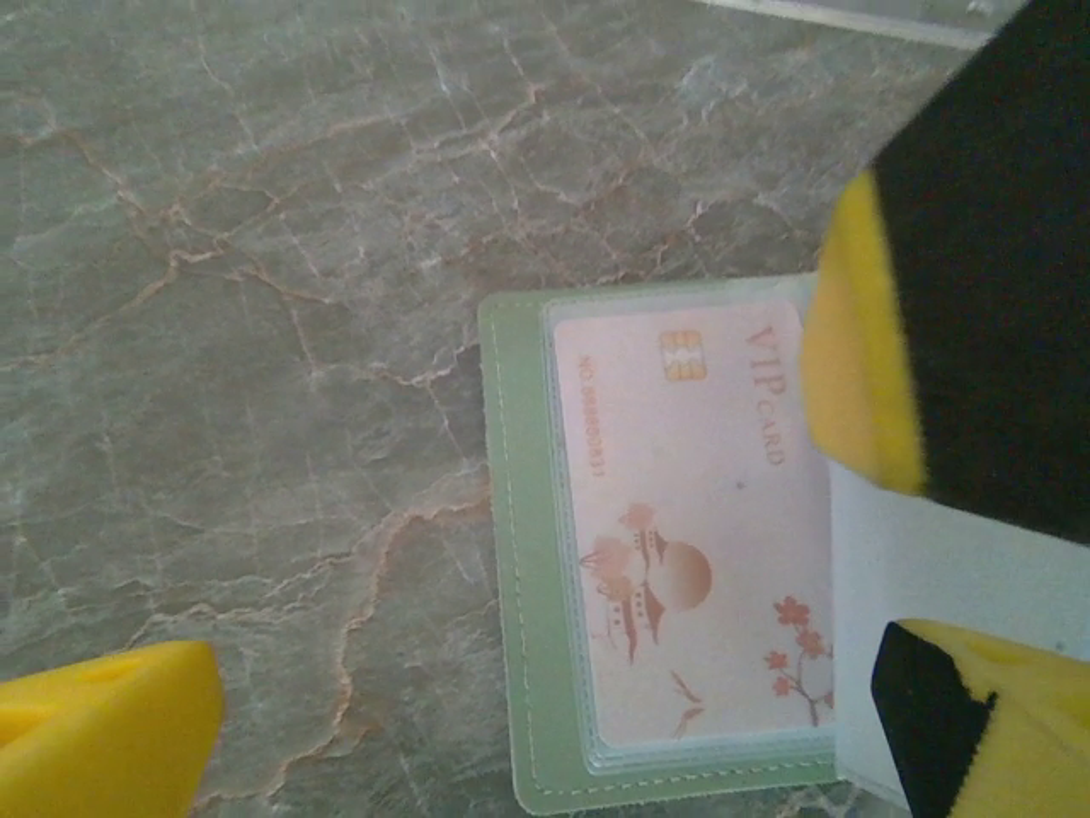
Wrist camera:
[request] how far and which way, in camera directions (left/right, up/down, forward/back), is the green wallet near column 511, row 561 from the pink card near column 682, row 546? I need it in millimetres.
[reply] 33 millimetres left, 4 millimetres down, 5 millimetres forward
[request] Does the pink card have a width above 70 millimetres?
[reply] No
